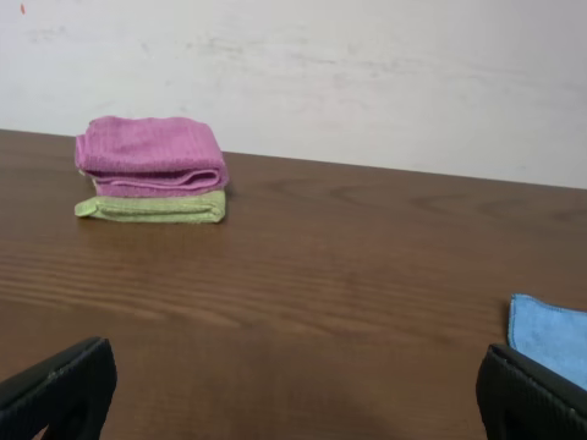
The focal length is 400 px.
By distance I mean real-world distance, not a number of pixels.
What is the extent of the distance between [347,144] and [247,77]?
0.183 m

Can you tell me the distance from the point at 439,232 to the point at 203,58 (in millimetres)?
402

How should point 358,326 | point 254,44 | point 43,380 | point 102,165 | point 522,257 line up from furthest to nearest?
point 254,44 > point 522,257 > point 102,165 > point 358,326 > point 43,380

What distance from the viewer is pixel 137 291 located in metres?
0.347

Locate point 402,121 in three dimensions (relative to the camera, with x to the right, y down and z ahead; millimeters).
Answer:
(168, -151, 608)

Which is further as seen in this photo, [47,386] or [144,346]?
[144,346]

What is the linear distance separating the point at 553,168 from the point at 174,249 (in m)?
0.609

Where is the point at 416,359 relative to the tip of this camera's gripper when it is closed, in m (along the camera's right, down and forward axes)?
(0.098, 0.076, 0.217)

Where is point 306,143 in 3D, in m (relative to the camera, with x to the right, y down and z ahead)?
(0.020, -0.120, 0.626)

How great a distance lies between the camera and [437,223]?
0.498 metres

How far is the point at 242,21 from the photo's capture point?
54.3cm

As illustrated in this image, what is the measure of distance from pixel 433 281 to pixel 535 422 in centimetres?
33.8

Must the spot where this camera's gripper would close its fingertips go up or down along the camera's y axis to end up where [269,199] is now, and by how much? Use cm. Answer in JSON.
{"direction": "up", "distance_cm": 6.0}

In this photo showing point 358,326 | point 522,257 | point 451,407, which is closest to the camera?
point 451,407

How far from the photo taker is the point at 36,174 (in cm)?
50.7

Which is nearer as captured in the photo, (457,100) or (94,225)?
(94,225)

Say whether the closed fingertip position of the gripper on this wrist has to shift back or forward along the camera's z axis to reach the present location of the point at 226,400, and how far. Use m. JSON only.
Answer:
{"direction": "forward", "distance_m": 0.173}

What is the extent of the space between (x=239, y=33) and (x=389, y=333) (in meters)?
0.444

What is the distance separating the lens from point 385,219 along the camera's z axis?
494 millimetres

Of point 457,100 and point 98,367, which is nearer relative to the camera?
point 98,367

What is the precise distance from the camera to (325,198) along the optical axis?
1.717 feet

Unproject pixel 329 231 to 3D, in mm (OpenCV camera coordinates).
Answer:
(42, 13, 457)

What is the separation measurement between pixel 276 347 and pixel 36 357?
17.3cm

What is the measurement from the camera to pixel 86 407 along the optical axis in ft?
0.275

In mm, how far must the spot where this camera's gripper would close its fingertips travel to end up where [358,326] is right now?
254

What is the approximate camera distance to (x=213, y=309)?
33.7cm

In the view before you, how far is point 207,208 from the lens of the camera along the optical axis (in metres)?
0.441
